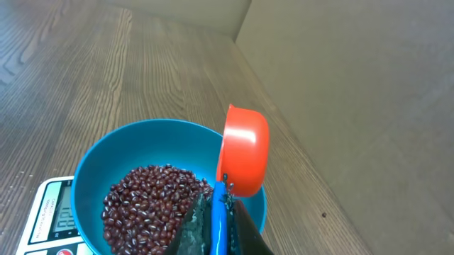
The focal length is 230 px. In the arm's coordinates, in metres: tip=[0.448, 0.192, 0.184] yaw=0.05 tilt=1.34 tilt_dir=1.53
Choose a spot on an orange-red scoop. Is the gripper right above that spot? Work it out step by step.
Orange-red scoop: at (247, 148)
Where the gripper would land: (224, 210)
Gap right in the image: about 0.016 m
Gap up in the image: about 0.049 m
Image right, in the arm's axes = (cos(yaw), sin(yaw)) = (cos(0.05), sin(0.05)) = (0.999, 0.050)
Image up, in the arm's axes = (-sin(yaw), cos(yaw)) = (-0.050, 0.999)
Move = gap right * image right + gap up * image up = 0.016 * (0.999, 0.050) + 0.049 * (-0.050, 0.999) = (0.014, 0.050) m
Target = tip + move = (0.448, 0.192) + (0.014, 0.050) = (0.462, 0.242) m
Length of the move = sqrt(0.014^2 + 0.050^2) = 0.052 m
Lined up (within 0.02 m)? 0.052 >= 0.02, so no
